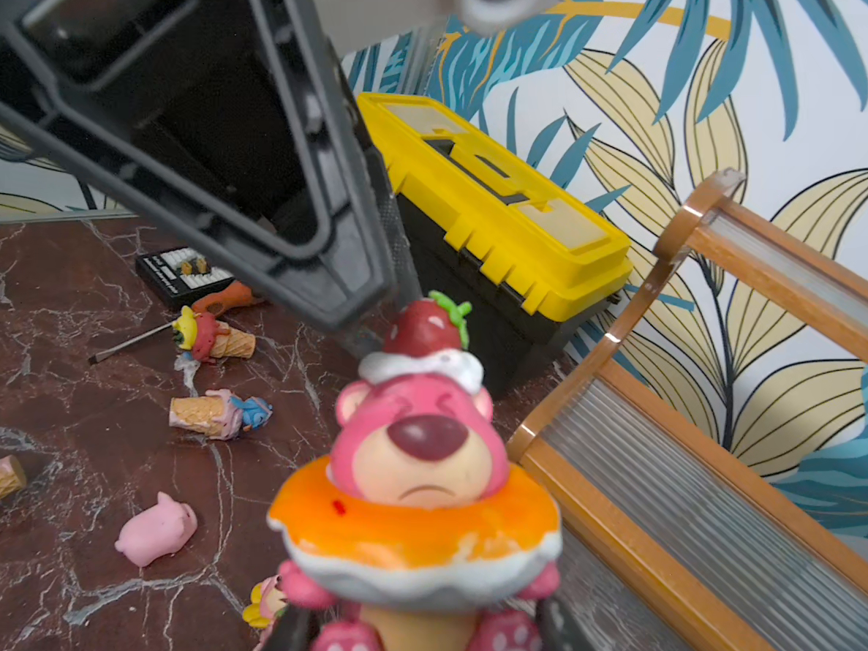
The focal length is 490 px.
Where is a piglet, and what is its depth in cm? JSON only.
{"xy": [159, 528], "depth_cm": 31.9}
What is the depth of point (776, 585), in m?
0.288
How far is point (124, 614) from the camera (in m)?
0.302
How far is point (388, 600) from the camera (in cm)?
7.6
